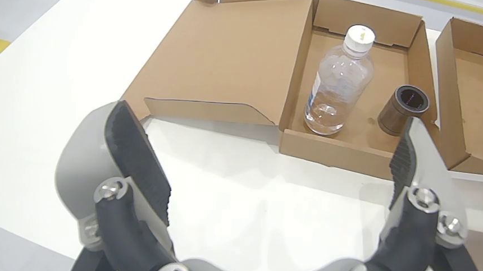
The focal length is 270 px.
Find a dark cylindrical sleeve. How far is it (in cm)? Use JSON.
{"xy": [405, 109], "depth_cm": 37.6}
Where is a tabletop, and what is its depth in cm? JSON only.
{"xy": [58, 78], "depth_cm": 45.9}
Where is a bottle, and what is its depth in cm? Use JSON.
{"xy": [341, 82], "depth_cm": 32.2}
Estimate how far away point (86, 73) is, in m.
0.468
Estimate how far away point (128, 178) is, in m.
0.087
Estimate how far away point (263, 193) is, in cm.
36.7
